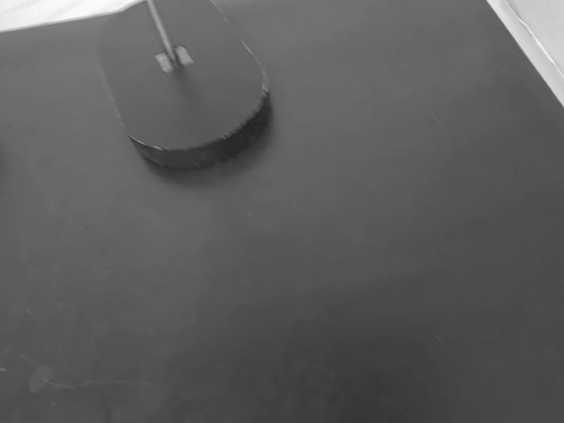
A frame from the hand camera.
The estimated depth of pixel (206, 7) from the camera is 41.8cm.
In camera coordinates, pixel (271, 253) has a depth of 26.0cm.
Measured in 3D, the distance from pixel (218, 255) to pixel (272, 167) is 8.0cm.
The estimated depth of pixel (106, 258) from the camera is 27.1cm.
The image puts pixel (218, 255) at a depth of 26.3cm.
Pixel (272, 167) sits 30.6cm from the camera.
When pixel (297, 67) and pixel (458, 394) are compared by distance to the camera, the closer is pixel (458, 394).
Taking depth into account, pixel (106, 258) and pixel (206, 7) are 26.8cm apart.
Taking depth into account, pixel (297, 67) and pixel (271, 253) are 19.0cm apart.
